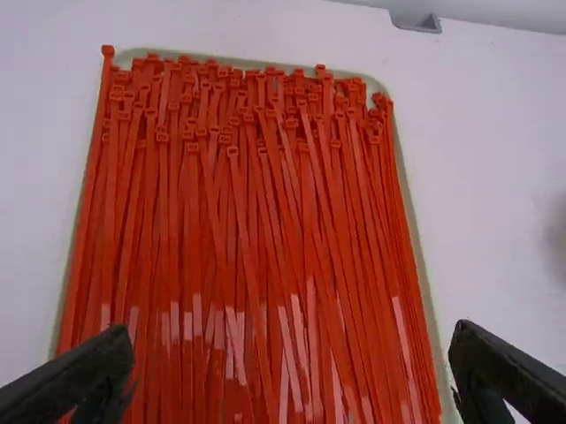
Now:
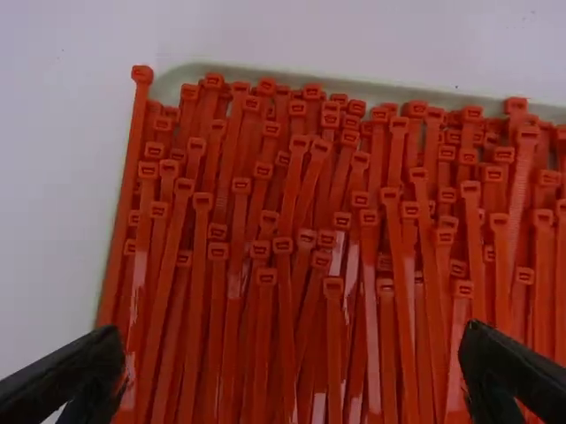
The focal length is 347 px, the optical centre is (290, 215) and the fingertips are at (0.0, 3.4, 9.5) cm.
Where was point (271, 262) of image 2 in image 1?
[195, 143]
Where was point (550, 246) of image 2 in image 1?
[346, 130]
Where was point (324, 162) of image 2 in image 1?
[221, 95]
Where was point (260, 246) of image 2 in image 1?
[188, 132]
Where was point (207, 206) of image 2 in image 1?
[154, 115]
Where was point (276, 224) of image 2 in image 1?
[196, 124]
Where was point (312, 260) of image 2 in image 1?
[219, 139]
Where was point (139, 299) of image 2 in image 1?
[113, 165]
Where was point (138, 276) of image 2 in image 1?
[112, 152]
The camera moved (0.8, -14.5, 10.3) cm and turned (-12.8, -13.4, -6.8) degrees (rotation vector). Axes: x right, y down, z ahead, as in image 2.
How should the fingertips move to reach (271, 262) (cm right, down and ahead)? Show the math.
Same point in image 1: (195, 143)
Lens distortion: small
Corrected for the turn = (195, 143) rotated by (12.8, 13.4, 6.8) degrees = (289, 54)
Disparity in y = 54 − 262 = -208 px
Pixels from centre = 54 − 215 = -161 px
Depth = (focal length × move down − pixels from centre × move ahead) ÷ disparity = (347 × (-14.5) − (-161) × 10.3) ÷ (-208) = (-5031.5 − (-1658.3)) ÷ (-208) = -3373.2 ÷ (-208) = 16.2 cm
Right of the camera = (x − centre x) × depth ÷ focal length = (271 − 290) × 16.2 ÷ 347 = -0.9 cm
Down from the camera = (y − centre y) × depth ÷ focal length = (262 − 215) × 16.2 ÷ 347 = 2.2 cm
Offset = (right, down, depth) − fingertips = (-0.9, 2.2, 16.2) − (0.0, 3.4, 9.5) = (-0.9, -1.2, 6.7) cm
Between the fingers? no
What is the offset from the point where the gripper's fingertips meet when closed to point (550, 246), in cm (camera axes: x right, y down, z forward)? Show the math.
Same point in image 1: (346, 130)
Lens distortion: small
Corrected for the turn = (346, 130) rotated by (12.8, 13.4, 6.8) degrees = (460, 45)
Disparity in y = 45 − 246 = -201 px
Pixels from centre = 45 − 215 = -170 px
Depth = (focal length × move down − pixels from centre × move ahead) ÷ disparity = (347 × (-14.5) − (-170) × 10.3) ÷ (-201) = (-5031.5 − (-1751)) ÷ (-201) = -3280.5 ÷ (-201) = 16.3 cm
Right of the camera ≈ 12.4 cm
Down from the camera ≈ 1.5 cm
Offset = (right, down, depth) − fingertips = (12.4, 1.5, 16.3) − (0.0, 3.4, 9.5) = (12.4, -1.9, 6.8) cm
Between the fingers? no
